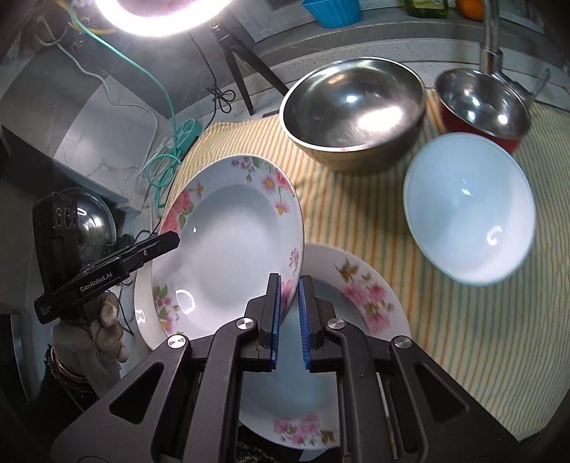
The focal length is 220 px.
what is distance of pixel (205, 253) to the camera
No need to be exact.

20cm.

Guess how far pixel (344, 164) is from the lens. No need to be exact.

18cm.

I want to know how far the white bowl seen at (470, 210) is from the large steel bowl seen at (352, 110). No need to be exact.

16cm.

